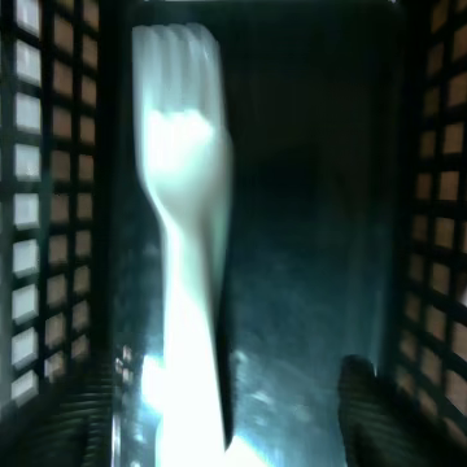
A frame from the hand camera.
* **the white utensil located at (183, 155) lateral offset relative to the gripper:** left: 0.6 in
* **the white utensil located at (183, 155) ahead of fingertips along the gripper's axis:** 3.3 in
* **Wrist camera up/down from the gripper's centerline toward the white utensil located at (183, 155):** up
